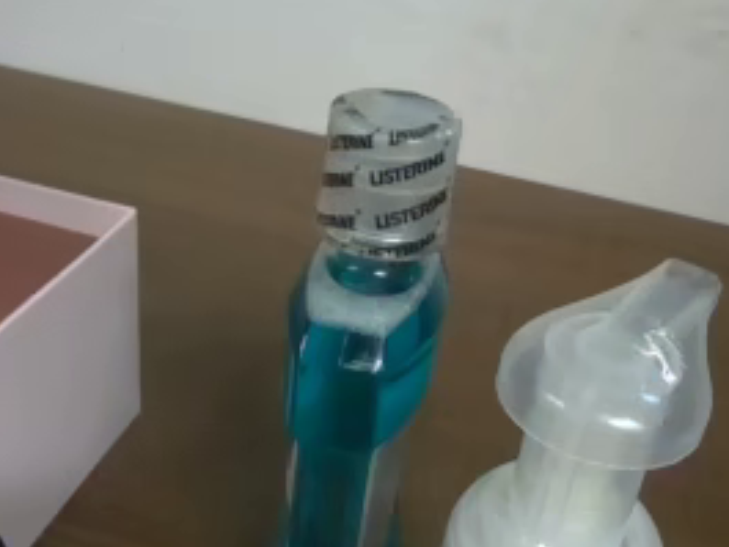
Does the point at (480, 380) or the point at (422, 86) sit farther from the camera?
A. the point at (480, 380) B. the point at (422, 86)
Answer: B
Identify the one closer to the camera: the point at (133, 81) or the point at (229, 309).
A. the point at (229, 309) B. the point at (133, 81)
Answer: A
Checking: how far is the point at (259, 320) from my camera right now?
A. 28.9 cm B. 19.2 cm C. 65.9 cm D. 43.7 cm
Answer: D
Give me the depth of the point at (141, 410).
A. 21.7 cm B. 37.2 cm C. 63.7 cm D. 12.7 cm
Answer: B
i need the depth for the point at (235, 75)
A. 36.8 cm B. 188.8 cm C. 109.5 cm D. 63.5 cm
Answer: D
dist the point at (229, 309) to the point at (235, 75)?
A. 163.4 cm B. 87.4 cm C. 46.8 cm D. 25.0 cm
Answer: D
